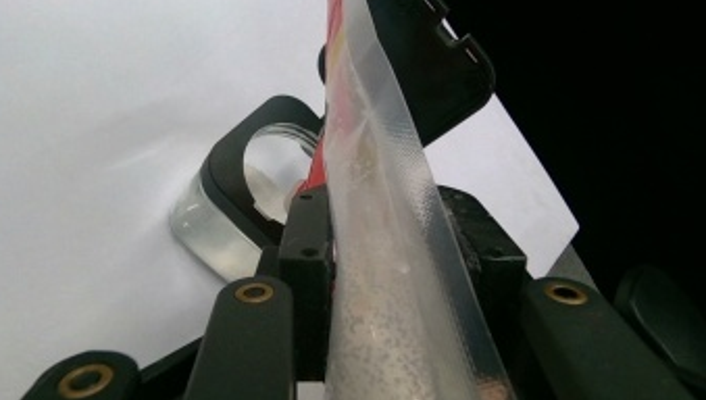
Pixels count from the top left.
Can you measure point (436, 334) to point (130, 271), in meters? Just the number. 0.212
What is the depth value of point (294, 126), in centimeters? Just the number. 23.3
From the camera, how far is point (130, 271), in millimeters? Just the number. 237
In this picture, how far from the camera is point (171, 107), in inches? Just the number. 11.2
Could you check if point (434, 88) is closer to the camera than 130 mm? no
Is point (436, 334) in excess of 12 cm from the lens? no
